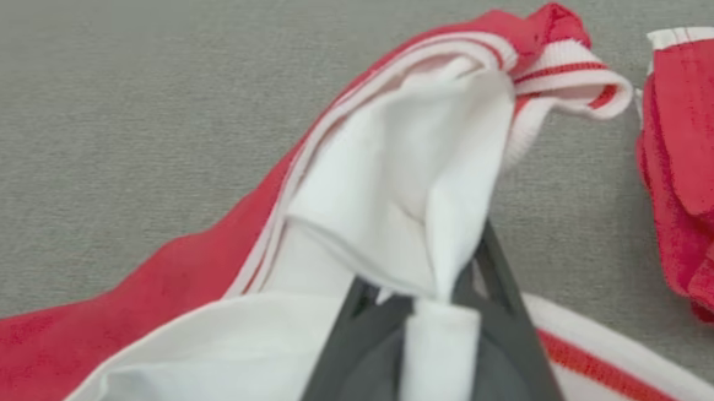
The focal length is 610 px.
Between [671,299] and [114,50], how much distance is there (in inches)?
14.50

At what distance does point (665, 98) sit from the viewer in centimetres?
23.9

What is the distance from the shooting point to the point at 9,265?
0.315m

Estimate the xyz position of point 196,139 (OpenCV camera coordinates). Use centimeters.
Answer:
(-8.6, -3.4, 33.6)

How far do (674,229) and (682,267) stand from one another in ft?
0.049

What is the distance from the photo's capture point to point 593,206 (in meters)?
0.254

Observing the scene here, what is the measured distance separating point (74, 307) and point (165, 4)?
254 mm

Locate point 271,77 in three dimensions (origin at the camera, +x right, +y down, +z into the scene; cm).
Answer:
(-4.9, -7.2, 35.7)

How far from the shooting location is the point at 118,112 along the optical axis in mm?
369

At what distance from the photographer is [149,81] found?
38.2 cm

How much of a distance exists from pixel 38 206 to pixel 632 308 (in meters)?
0.295

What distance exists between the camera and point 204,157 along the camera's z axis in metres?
0.326

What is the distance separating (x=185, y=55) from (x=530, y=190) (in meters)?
0.241

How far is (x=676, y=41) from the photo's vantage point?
0.850ft

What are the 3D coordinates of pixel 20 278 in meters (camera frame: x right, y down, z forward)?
(-0.160, 0.037, 0.308)

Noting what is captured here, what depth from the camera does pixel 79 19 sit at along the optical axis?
46.0 cm

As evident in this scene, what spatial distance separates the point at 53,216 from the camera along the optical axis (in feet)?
1.078
